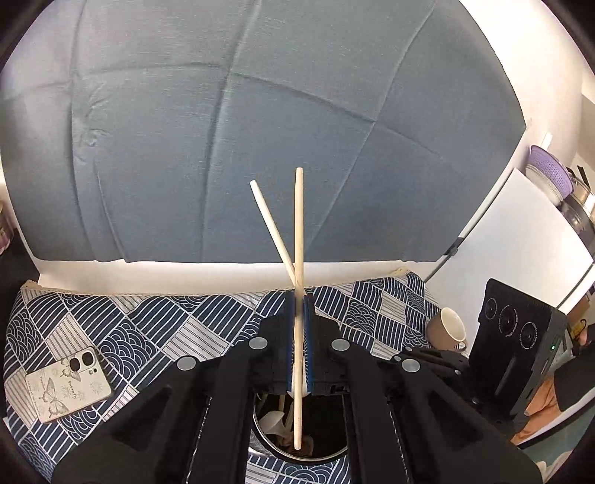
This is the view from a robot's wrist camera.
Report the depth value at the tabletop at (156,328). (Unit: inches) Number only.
10.7

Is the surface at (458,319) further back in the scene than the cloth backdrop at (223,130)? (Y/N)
Y

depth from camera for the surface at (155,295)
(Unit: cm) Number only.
31.1

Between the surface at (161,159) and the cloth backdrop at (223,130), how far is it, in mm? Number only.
84

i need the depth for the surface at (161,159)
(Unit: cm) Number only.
22.8

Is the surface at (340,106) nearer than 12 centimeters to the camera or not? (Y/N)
N

